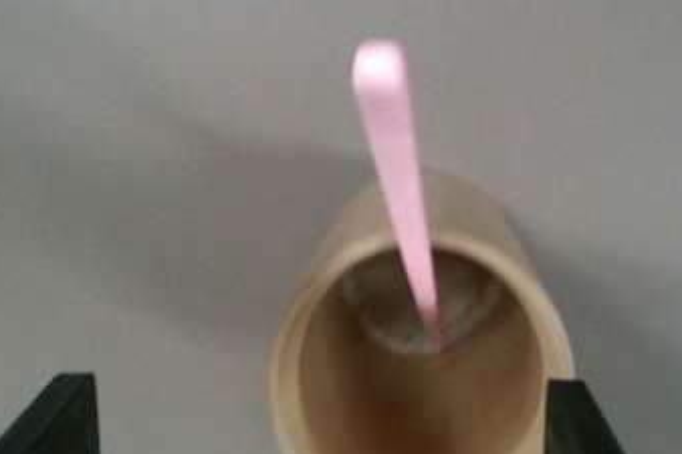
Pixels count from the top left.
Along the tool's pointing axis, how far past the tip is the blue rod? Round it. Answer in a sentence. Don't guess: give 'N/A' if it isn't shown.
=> N/A
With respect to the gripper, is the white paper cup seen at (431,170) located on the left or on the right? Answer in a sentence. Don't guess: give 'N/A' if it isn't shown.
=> N/A
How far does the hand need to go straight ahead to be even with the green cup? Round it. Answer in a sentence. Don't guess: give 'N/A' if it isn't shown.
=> N/A
Point to the pink chopstick, then give the depth in inches. Don't guess: give 'N/A' if it isn't shown.
=> (396,174), 8 inches
